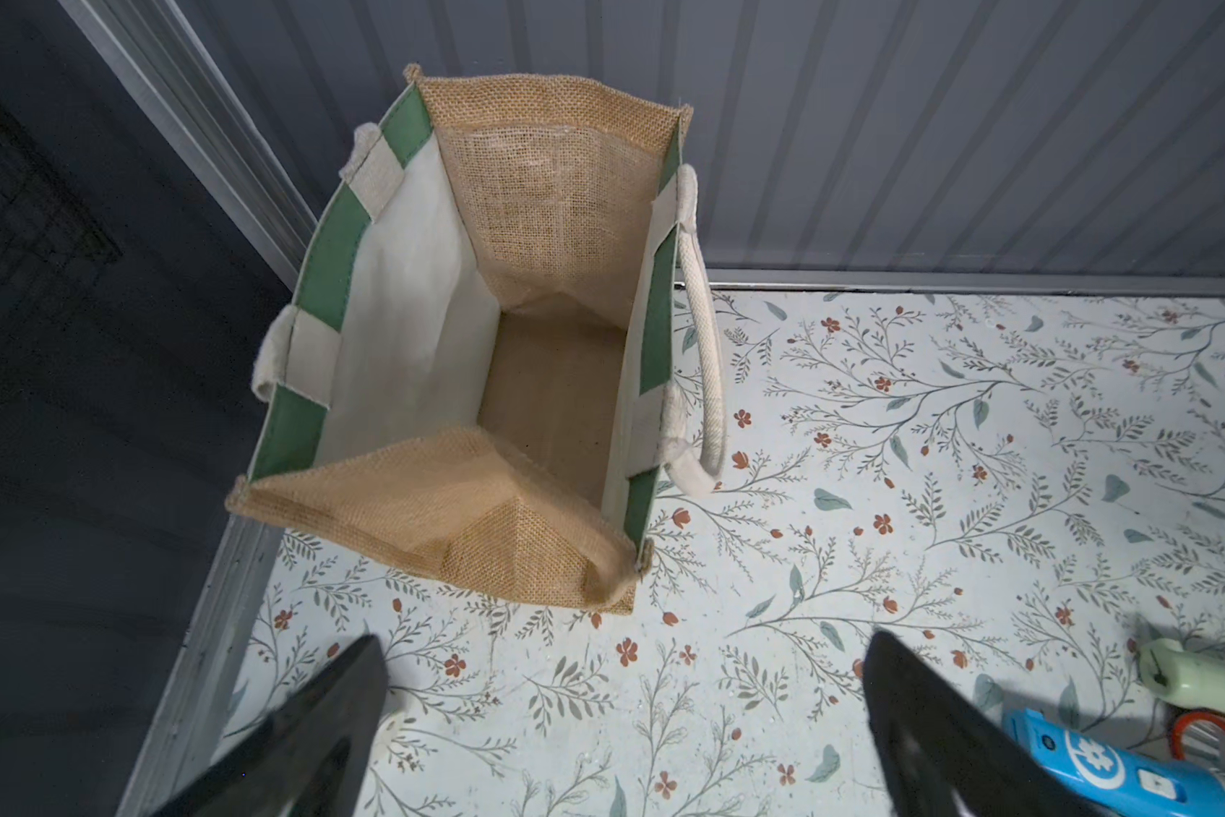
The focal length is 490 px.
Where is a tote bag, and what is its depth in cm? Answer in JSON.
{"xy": [465, 381], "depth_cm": 43.2}
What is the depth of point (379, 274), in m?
0.291
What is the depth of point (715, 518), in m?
0.412
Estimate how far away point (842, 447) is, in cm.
44.2
